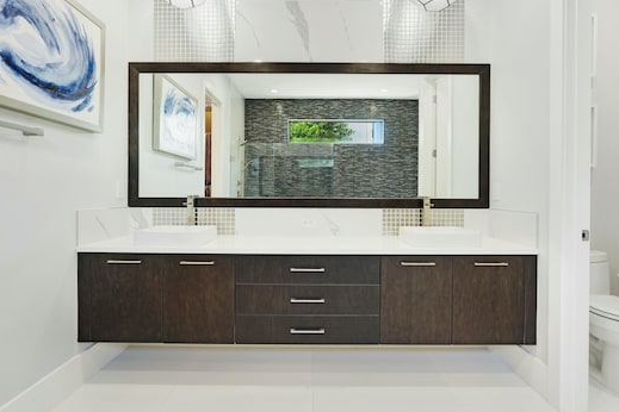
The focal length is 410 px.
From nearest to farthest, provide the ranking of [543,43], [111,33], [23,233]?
[23,233] → [543,43] → [111,33]

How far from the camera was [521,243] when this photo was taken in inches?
94.9

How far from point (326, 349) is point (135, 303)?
4.31ft

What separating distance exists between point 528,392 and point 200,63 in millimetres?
2900

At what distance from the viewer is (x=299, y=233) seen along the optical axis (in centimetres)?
290

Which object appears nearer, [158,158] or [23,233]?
[23,233]

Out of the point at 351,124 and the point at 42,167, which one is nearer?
the point at 42,167

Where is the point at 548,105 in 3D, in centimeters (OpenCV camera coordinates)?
(125, -53, 218)

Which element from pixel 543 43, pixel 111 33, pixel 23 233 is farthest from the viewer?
pixel 111 33

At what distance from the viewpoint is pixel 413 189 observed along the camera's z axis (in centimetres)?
289

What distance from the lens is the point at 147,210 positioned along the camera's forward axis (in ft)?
9.53

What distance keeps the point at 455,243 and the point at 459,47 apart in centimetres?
145

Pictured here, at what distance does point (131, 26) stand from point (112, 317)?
1966 millimetres

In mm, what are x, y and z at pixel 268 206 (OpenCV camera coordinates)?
(-285, 6, 2909)

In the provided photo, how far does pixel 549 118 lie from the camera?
7.10 ft

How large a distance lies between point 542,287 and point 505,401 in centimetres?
64

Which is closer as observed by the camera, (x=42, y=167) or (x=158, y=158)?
(x=42, y=167)

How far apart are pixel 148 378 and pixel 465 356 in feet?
6.71

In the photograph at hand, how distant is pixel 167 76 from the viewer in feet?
9.57

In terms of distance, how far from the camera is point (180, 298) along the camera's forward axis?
88.9 inches

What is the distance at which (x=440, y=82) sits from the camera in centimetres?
289

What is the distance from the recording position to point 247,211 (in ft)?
9.57

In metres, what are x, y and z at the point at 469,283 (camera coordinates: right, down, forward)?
(0.88, 0.43, 2.27)
